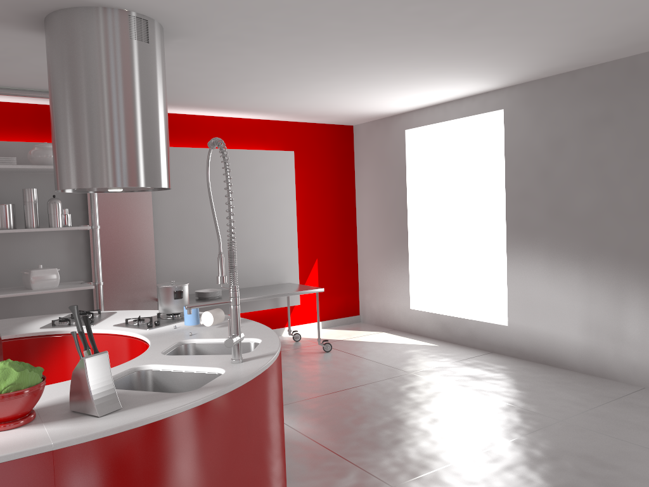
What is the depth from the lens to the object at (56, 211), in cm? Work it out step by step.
Opposite edges: (54, 195), (56, 227)
Actual span across the view ≈ 27.6 cm
Span in pixels = √((56 - 54)² + (227 - 195)²) = 32 px
Focal length ≈ 560 px
Distance from the camera = focal length × actual span / span in pixels = 560 × 27.6 / 32 = 483.0 cm
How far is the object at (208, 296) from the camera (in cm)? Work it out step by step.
Opposite edges: (195, 295), (221, 295)
Actual span across the view ≈ 25.9 cm
Span in pixels = 221 - 195 = 26 px
Distance from the camera = focal length × actual span / span in pixels = 560 × 25.9 / 26 = 557.8 cm
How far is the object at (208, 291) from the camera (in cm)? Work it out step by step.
Opposite edges: (195, 292), (221, 290)
Actual span across the view ≈ 25.9 cm
Span in pixels = √((221 - 195)² + (292 - 290)²) = 26 px
Distance from the camera = focal length × actual span / span in pixels = 560 × 25.9 / 26 = 557.8 cm
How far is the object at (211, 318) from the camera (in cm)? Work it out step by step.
Opposite edges: (200, 320), (224, 314)
Actual span across the view ≈ 13.4 cm
Span in pixels = √((224 - 200)² + (320 - 314)²) = 25 px
Distance from the camera = focal length × actual span / span in pixels = 560 × 13.4 / 25 = 300.2 cm
